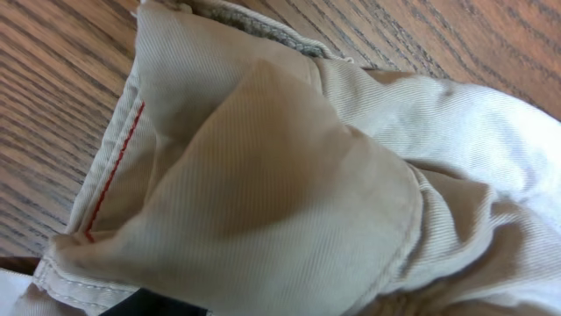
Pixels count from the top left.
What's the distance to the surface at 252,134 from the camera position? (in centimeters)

6.2 centimetres from the camera.

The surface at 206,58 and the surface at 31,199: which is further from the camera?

Looks like the surface at 31,199.

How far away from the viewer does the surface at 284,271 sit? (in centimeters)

I'd estimate 6.2 centimetres.

